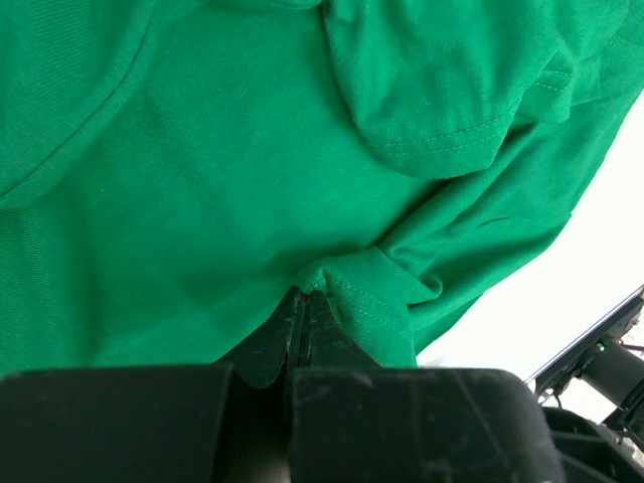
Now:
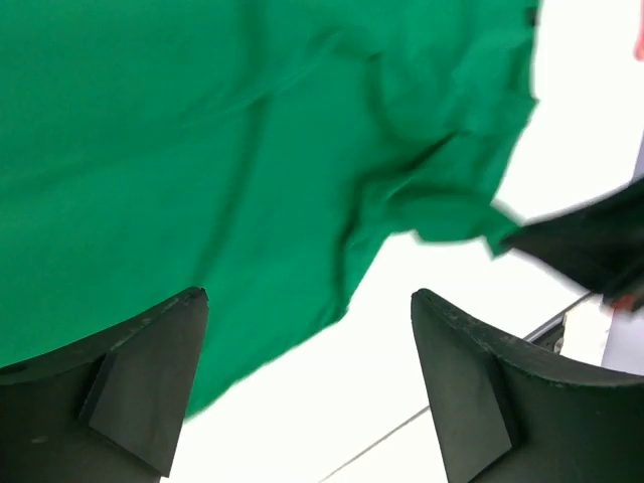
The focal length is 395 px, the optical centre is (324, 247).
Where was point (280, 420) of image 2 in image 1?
out of view
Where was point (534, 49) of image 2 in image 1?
out of view
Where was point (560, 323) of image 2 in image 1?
[640, 297]
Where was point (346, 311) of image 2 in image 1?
hidden
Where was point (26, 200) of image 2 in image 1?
out of view
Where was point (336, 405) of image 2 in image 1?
out of view
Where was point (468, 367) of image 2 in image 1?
on the gripper
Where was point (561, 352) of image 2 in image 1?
[634, 322]
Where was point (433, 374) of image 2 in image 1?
on the gripper
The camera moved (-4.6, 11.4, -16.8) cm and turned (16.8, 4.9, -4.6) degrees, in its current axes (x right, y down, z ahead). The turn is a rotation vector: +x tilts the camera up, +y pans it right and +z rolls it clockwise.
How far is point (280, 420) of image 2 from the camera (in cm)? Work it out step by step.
Match in image 1: out of view, so can't triangulate
Depth by eye ≈ 38.3 cm
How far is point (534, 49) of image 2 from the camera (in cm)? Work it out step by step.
Match in image 1: out of view, so can't triangulate
Depth by eye ≈ 39.3 cm
